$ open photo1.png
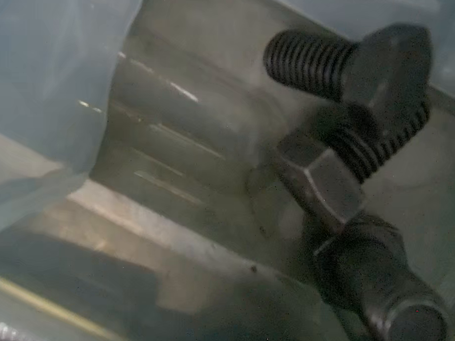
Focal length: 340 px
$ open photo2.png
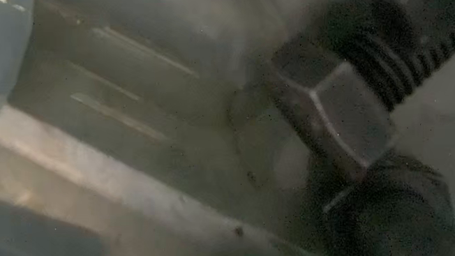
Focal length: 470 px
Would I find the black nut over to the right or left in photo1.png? right
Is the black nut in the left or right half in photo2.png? right
